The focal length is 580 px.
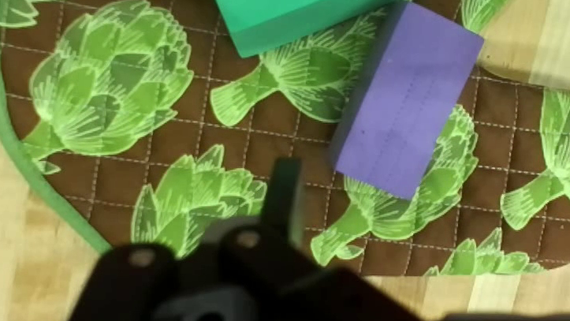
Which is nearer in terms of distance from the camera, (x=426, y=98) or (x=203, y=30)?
(x=426, y=98)

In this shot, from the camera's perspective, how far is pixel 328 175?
28.3 cm

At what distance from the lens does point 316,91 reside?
10.82 inches

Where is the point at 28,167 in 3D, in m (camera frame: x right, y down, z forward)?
(-0.114, 0.002, 0.277)

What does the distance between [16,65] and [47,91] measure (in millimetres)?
16

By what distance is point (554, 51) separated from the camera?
0.293m

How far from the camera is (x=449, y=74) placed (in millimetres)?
234

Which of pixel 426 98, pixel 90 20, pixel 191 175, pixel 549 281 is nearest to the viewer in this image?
pixel 426 98

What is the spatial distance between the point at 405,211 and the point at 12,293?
0.200 metres

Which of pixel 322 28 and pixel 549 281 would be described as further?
pixel 549 281

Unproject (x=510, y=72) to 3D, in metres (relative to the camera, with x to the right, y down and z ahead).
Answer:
(0.121, -0.047, 0.296)

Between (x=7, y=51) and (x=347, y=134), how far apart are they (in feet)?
0.490

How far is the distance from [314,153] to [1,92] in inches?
5.51

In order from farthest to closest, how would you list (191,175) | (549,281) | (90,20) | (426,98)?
1. (549,281)
2. (191,175)
3. (90,20)
4. (426,98)

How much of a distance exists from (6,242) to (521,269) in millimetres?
256

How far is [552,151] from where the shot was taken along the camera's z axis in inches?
10.70

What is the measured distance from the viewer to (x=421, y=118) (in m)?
0.238

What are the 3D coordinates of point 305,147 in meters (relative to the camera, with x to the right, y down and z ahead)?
(0.010, -0.006, 0.282)

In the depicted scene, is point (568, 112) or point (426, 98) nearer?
point (426, 98)

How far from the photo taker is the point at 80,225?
0.942ft

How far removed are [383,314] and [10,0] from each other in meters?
0.232

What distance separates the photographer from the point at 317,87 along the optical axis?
0.901ft

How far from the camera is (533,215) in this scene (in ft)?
0.906
